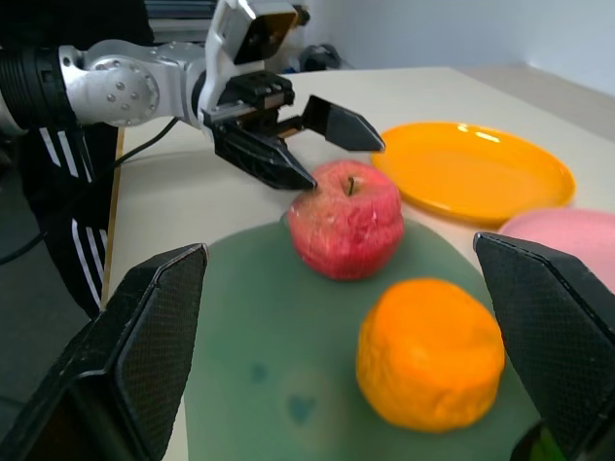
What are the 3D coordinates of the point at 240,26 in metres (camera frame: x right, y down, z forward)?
(-0.041, -0.124, 0.232)

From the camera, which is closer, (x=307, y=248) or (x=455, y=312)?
(x=455, y=312)

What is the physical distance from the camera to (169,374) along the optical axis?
0.074 metres

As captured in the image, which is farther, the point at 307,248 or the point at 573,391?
the point at 307,248

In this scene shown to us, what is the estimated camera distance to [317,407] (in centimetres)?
19.4

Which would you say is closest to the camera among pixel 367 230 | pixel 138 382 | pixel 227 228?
pixel 138 382

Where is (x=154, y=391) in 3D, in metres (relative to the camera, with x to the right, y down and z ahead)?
(-0.027, 0.029, 0.067)

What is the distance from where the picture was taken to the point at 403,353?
0.169 m

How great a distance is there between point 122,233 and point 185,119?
0.103 m

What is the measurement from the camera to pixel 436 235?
319mm

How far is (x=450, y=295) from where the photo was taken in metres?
0.185

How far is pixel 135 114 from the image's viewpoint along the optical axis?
0.950 ft

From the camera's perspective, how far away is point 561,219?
32.1 centimetres

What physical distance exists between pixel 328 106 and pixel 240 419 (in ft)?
0.740

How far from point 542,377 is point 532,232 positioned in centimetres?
28.0

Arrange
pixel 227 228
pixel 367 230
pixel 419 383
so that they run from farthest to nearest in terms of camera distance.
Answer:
pixel 227 228
pixel 367 230
pixel 419 383

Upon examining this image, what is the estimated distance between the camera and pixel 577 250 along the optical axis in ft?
0.996

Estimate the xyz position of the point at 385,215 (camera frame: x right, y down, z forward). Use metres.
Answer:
(0.049, -0.010, 0.243)

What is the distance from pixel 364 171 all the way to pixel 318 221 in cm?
5.0

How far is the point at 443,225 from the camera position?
0.338 meters

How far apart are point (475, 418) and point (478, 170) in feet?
1.004

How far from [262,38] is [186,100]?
0.077 m

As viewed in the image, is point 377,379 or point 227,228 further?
point 227,228
